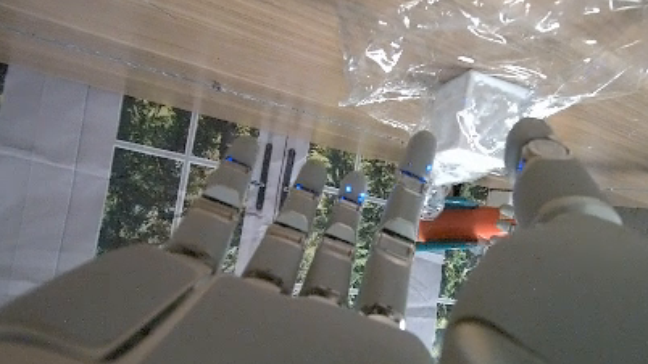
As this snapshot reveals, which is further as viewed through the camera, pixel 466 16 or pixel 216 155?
pixel 216 155

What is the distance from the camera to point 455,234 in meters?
0.619

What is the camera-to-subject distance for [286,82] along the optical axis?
380 millimetres

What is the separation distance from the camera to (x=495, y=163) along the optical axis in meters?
0.267

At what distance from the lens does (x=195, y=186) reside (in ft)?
2.370

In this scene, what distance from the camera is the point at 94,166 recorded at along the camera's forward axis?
689 mm

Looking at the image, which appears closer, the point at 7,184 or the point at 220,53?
the point at 220,53

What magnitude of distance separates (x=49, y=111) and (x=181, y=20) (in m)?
0.515

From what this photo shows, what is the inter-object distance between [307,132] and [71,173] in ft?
1.320

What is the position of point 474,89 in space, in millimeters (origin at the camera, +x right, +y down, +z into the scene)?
(110, -61, 250)

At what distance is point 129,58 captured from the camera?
43.8cm

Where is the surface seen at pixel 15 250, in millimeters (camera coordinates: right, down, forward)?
(-498, 108, 662)

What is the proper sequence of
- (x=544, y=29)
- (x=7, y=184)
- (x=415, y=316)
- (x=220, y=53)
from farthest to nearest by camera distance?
(x=415, y=316)
(x=7, y=184)
(x=220, y=53)
(x=544, y=29)

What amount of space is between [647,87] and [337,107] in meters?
0.294

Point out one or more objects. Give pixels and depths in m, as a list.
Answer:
- crinkled wrap [561, 23]: 0.167 m
- package [473, 116]: 0.256 m

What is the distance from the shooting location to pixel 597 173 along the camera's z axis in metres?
0.470

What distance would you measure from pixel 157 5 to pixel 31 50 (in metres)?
0.344

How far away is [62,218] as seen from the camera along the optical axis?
0.676 m
